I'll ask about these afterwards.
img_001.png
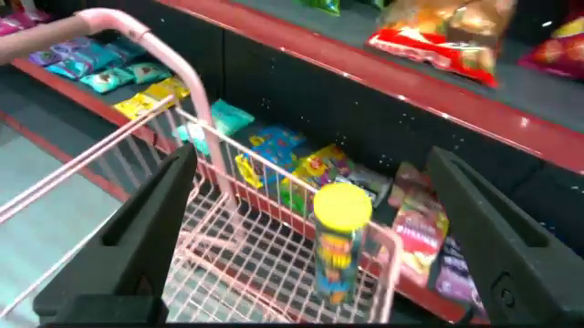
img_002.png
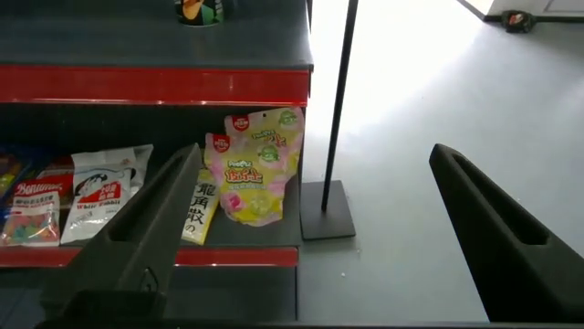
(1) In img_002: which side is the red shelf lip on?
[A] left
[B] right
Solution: A
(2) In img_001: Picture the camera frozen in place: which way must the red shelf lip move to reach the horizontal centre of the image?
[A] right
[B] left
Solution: B
